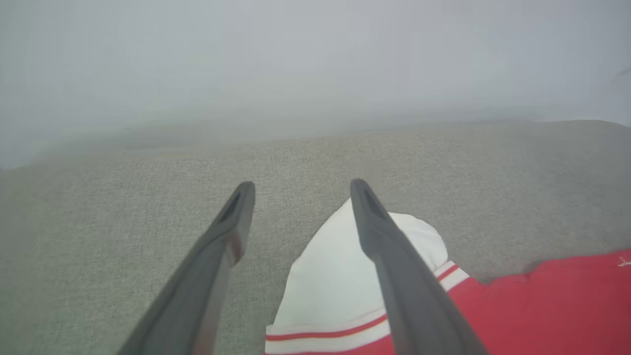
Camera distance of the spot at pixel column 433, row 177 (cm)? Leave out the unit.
29.4
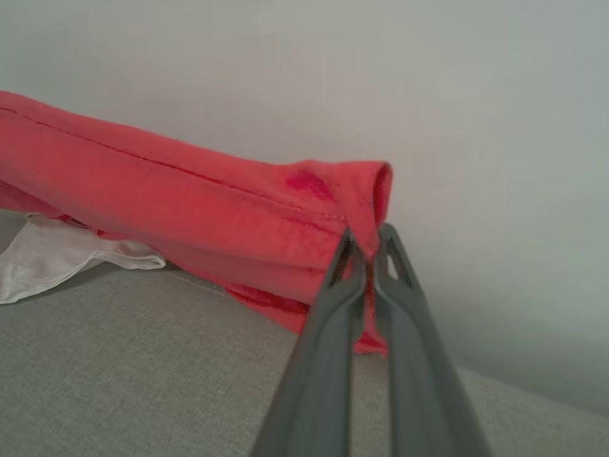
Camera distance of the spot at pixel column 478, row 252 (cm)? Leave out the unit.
28.7
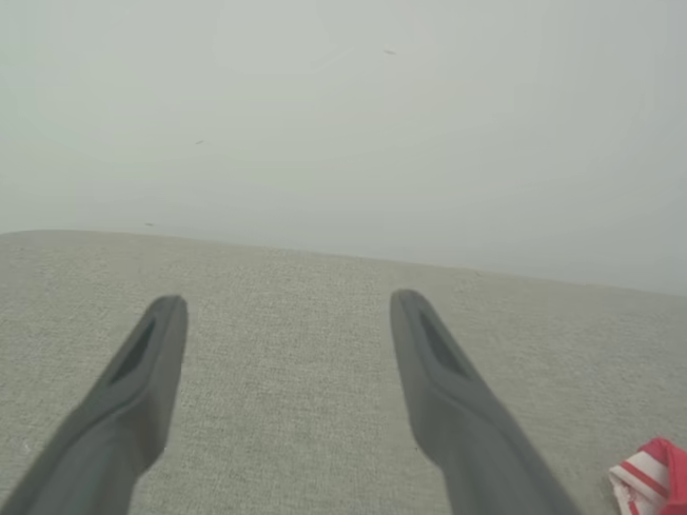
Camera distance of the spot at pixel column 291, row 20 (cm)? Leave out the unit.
53.5
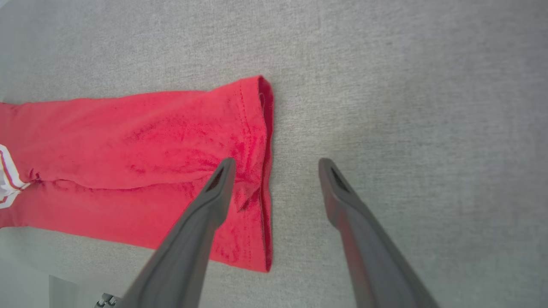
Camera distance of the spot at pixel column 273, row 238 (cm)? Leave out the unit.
16.1
